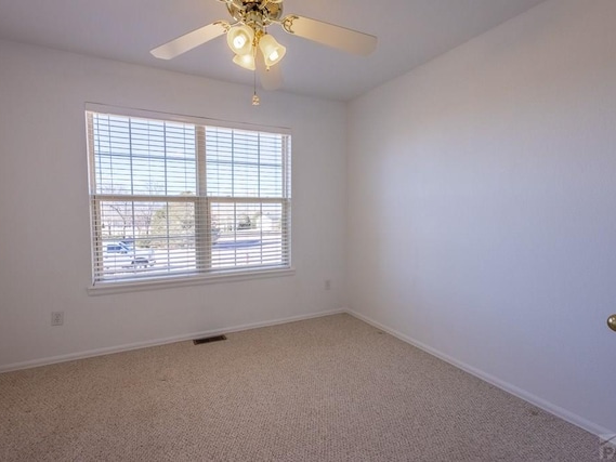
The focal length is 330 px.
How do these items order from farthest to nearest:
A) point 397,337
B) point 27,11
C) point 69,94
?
point 397,337, point 69,94, point 27,11

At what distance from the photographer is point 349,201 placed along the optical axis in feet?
12.6

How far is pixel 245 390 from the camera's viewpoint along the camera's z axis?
7.29 ft

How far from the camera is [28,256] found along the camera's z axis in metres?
2.43

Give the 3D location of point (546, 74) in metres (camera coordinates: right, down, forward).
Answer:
(1.44, -0.95, 2.03)

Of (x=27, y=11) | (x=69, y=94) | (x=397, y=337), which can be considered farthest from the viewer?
(x=397, y=337)

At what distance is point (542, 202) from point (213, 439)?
2.37 metres

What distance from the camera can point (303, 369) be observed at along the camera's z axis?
8.30 feet

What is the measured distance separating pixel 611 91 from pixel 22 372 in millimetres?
4210

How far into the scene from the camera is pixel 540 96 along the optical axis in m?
2.06

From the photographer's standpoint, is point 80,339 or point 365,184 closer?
point 80,339

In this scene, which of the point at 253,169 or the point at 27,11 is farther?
the point at 253,169

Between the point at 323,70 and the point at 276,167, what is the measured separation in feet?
3.48

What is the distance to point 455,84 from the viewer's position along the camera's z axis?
2.58 meters

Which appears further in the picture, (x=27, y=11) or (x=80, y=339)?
(x=80, y=339)

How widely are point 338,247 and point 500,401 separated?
214 cm

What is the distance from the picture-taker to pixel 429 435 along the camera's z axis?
5.96 feet

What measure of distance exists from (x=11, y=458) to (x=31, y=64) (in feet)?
8.46

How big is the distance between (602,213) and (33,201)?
148 inches

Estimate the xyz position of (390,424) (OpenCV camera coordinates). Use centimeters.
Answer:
(47, 112, 190)

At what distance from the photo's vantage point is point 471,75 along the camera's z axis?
2.46m

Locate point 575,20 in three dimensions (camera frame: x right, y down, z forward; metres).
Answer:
(1.50, -1.19, 1.89)

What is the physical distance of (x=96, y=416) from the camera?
75.0 inches
